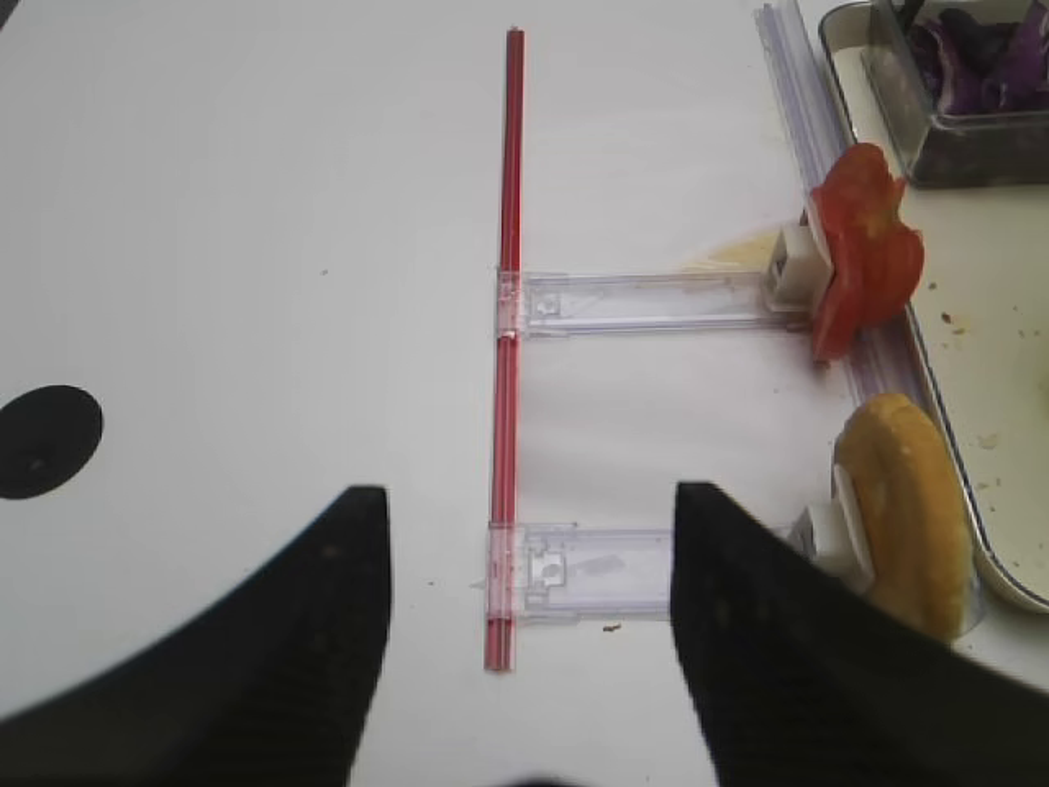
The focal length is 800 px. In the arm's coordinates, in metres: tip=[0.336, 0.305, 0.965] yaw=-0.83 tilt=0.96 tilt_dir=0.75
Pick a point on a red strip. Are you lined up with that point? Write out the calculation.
Red strip: at (504, 443)
Going straight down, the gripper lands at: (537, 747)
Error right in the picture ≈ -0.012 m
Error up in the picture ≈ 0.123 m
Picture right, in the arm's axes = (cos(yaw), sin(yaw)) = (cos(-0.83), sin(-0.83)) = (0.675, -0.738)
Picture up, in the arm's axes = (-sin(yaw), cos(yaw)) = (0.738, 0.675)
Move = error right × picture right + error up × picture up = -0.012 × (0.675, -0.738) + 0.123 × (0.738, 0.675) = (0.083, 0.092) m
Goal = tip + move = (0.336, 0.305) + (0.083, 0.092) = (0.419, 0.397) m
Length of the move = √(0.083² + 0.092²) = 0.124 m
Lined up (within 0.02 m)? 0.124 ≥ 0.02, so no
